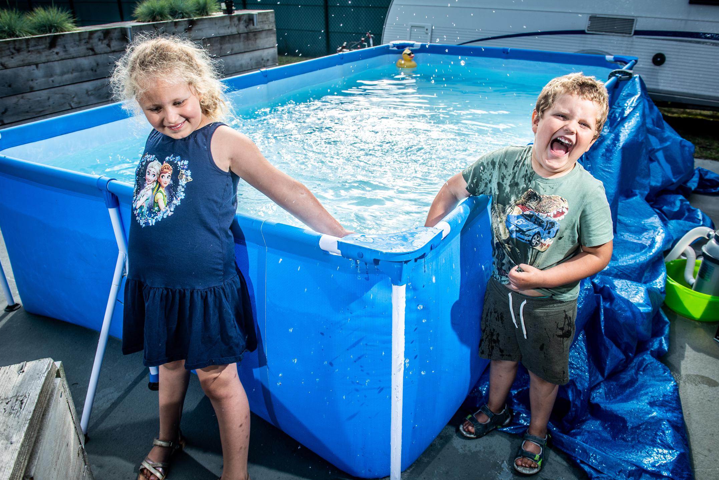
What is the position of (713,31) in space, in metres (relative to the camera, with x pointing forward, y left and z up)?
(6.44, -4.49, 2.63)

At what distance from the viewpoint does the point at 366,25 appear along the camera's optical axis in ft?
36.9

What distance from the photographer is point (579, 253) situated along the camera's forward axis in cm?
171

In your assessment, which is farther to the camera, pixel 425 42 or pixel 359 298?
pixel 425 42

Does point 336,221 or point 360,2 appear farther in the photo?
point 360,2

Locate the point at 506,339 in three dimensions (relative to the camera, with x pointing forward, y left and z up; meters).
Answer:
(1.93, -0.57, -0.39)

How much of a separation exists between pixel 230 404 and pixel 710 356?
2.40m

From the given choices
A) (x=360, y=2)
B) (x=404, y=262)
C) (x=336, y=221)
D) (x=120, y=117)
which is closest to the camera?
(x=404, y=262)

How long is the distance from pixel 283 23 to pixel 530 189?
39.5 ft

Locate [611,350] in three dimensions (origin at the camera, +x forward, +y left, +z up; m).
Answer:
(2.34, -1.18, -0.52)

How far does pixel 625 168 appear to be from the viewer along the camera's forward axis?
370cm

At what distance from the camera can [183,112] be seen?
1504 mm

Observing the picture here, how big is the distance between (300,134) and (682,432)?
3641mm

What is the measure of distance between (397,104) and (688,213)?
312 centimetres

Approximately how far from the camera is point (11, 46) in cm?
486

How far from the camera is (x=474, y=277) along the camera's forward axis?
190cm

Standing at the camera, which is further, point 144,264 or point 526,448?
point 526,448

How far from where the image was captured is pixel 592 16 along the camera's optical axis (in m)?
7.20

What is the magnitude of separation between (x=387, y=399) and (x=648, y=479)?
102 cm

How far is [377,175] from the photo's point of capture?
371 centimetres

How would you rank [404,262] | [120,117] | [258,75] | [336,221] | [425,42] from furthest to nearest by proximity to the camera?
[425,42]
[258,75]
[120,117]
[336,221]
[404,262]

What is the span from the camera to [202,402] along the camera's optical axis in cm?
226

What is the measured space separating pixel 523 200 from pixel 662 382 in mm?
1269
